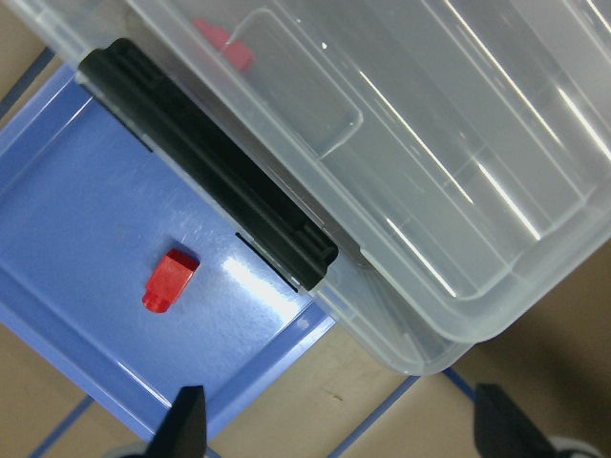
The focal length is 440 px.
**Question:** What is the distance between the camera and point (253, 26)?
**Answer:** Point (253, 26) sits about 0.402 m away.

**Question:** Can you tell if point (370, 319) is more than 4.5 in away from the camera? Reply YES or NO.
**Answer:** YES

